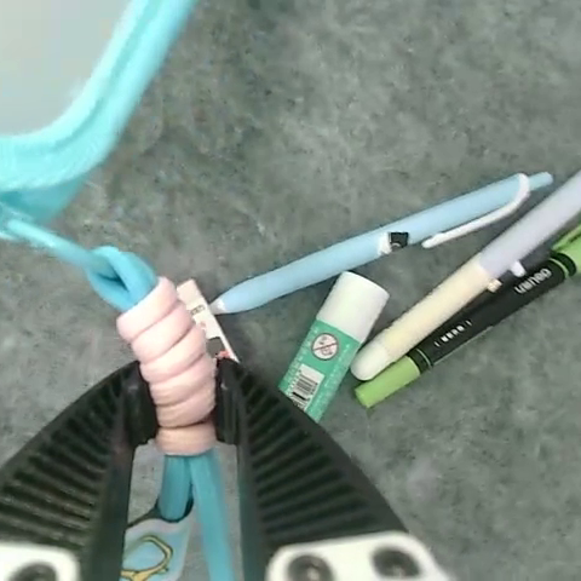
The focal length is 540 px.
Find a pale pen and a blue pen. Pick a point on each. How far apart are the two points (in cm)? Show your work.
Pale pen: at (482, 285), depth: about 22.7 cm
Blue pen: at (373, 248), depth: about 22.1 cm
Difference across the image: about 4.9 cm
Depth difference = 22.7 - 22.1 = 0.6 cm
Total distance = sqrt(difference across the image^2 + depth difference^2) = sqrt(4.9^2 + 0.6^2) = 4.9 cm
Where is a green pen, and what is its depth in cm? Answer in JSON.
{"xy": [483, 314], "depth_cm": 22.7}
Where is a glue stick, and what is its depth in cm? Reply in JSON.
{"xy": [331, 351], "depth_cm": 20.8}
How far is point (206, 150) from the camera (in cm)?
22.7
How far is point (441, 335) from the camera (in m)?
0.23
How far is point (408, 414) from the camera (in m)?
0.23
